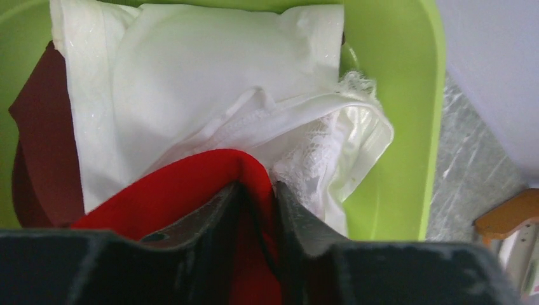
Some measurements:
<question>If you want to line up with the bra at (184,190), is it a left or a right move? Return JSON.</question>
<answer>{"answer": "left"}</answer>
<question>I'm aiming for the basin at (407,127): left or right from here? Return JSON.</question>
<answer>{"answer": "right"}</answer>
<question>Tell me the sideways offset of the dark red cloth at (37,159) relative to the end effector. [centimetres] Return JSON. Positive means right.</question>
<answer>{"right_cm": -11.2}</answer>
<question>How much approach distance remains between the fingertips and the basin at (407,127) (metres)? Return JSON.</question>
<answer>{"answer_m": 0.066}</answer>
